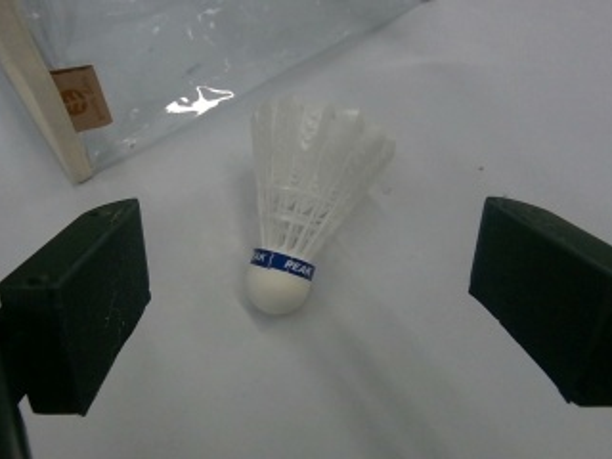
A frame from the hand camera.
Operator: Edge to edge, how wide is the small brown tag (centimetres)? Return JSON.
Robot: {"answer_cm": 1.7}
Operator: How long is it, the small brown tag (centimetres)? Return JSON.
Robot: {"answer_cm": 2.9}
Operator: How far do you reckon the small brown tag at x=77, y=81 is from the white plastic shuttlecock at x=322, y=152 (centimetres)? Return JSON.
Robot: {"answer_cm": 11.0}
